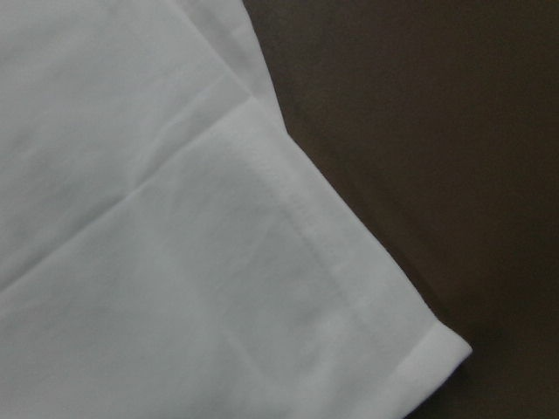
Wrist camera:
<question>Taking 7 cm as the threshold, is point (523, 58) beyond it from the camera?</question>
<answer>yes</answer>
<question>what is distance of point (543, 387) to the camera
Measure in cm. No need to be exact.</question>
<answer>15</answer>
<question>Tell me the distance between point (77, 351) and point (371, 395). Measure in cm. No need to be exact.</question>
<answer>11</answer>
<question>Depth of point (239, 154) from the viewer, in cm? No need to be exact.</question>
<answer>16</answer>
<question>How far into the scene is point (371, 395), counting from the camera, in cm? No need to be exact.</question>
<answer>15</answer>
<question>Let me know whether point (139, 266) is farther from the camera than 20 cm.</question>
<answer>no</answer>
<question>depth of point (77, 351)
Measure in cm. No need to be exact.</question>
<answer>15</answer>
